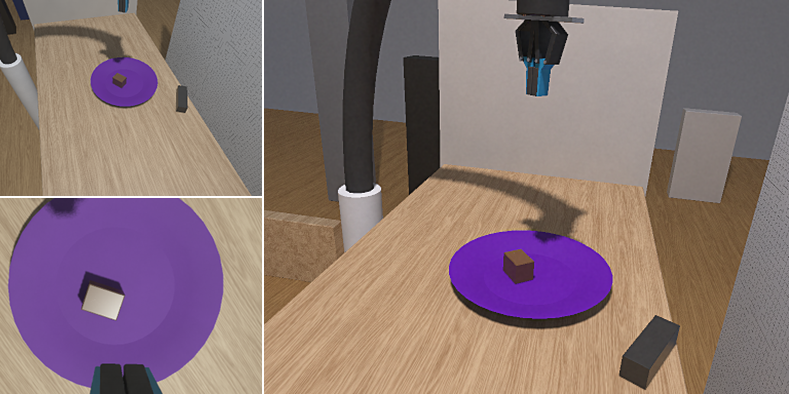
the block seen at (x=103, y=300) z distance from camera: 404 mm
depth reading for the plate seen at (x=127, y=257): 434 mm
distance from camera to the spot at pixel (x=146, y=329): 452 mm
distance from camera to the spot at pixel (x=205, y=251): 427 mm
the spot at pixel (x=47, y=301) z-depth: 430 mm
